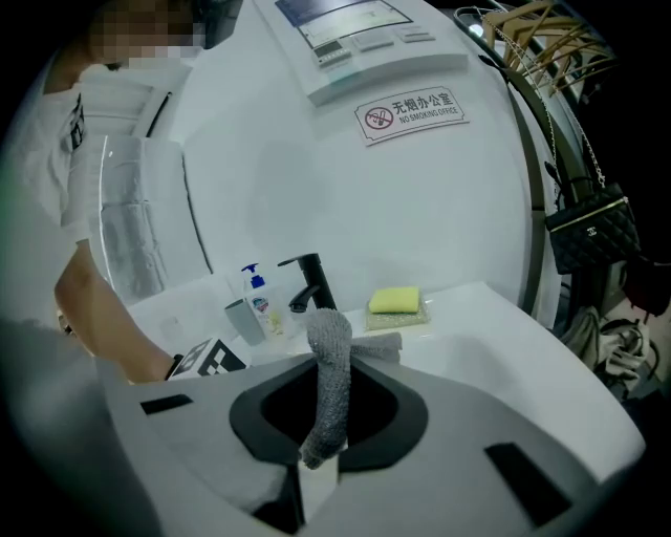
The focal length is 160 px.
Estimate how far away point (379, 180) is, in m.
0.319
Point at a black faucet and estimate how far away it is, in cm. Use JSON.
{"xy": [318, 290], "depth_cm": 30.3}
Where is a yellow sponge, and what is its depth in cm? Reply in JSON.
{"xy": [394, 299], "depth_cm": 29.9}
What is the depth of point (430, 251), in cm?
32.4
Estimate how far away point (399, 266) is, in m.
0.352
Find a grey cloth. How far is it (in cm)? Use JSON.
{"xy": [333, 327], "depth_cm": 9.3}
